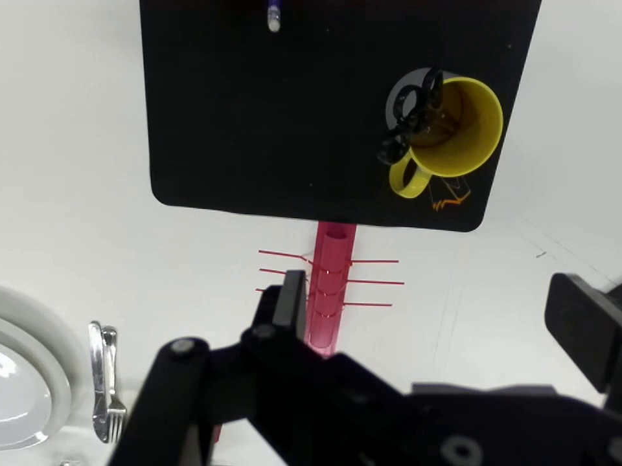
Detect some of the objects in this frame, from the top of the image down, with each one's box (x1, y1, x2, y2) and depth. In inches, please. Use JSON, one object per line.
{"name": "black mouse pad", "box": [141, 0, 540, 231], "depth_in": 17.8}
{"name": "black scissors", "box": [377, 68, 444, 165], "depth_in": 13.3}
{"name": "yellow mug", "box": [389, 76, 503, 199], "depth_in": 16.1}
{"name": "silver knife", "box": [88, 321, 108, 443], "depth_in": 23.9}
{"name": "silver fork", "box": [102, 326, 127, 443], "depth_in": 23.9}

